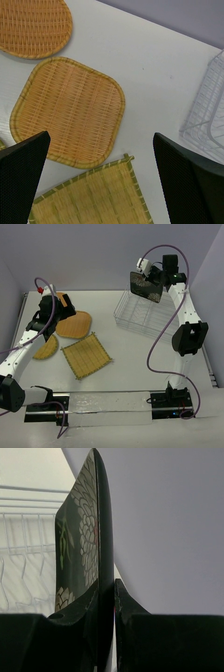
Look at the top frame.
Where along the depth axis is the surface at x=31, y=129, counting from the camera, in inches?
13.1 inches.
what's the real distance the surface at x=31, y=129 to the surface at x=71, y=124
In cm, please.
7.3 centimeters.
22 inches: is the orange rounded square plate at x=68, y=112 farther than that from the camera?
Nope.
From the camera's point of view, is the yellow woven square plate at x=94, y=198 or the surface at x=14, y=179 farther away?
The yellow woven square plate at x=94, y=198.
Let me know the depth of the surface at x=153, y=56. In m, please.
0.470 meters.
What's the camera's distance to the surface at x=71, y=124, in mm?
362 millimeters.
